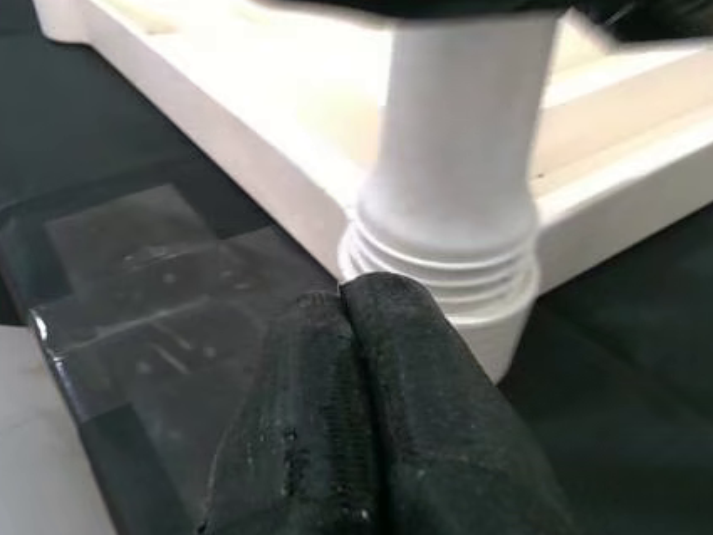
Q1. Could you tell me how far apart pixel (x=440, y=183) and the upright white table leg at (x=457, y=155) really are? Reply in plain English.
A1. In the real scene, pixel (x=440, y=183) and the upright white table leg at (x=457, y=155) are separated by 0.9 cm, point to point.

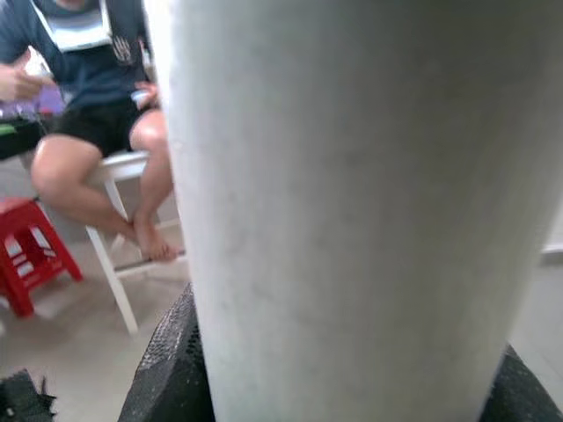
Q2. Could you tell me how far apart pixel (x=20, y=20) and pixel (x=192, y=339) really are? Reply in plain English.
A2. In the real scene, pixel (x=20, y=20) and pixel (x=192, y=339) are separated by 133.8 cm, point to point.

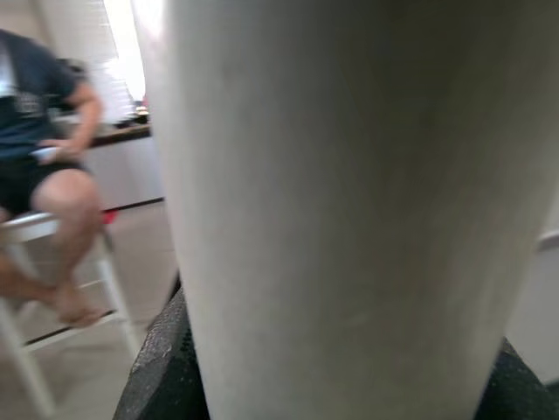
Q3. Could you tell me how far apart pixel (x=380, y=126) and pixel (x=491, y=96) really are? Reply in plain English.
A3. In the real scene, pixel (x=380, y=126) and pixel (x=491, y=96) are separated by 1.5 cm, point to point.

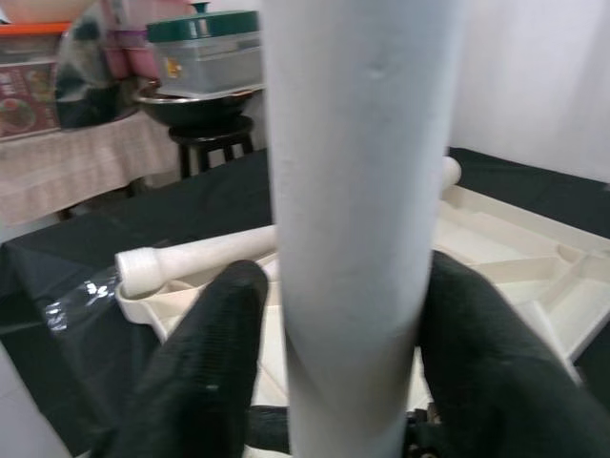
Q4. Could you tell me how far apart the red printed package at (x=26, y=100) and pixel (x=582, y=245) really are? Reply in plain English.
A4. In the real scene, the red printed package at (x=26, y=100) and pixel (x=582, y=245) are separated by 117.0 cm, point to point.

